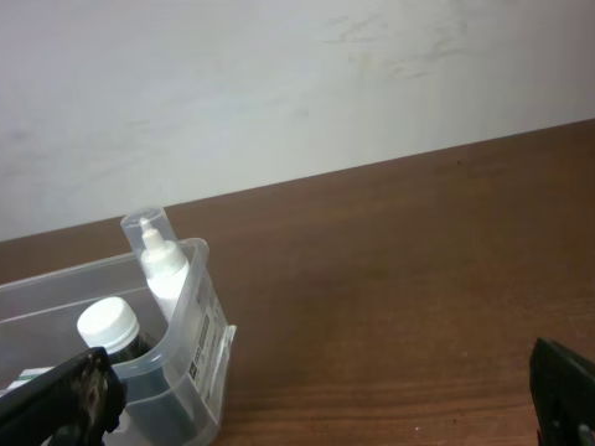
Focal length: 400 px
What direction, left or right, puts the gripper in line with the dark bottle at (112, 333)?
A. right B. left
B.
For alignment with the spray bottle at (161, 265), what lateral step should the arm take?
A. right 9.6 cm B. left 9.6 cm
B.
How much farther forward along the approach axis is the dark bottle at (112, 333) than the fingertips?
A. 11.1 cm B. 16.9 cm C. 4.8 cm D. 7.3 cm
A.
how far ahead of the gripper tips is the spray bottle at (161, 265) along its axis
A. 60.3 cm B. 30.8 cm C. 8.0 cm D. 15.7 cm
D.
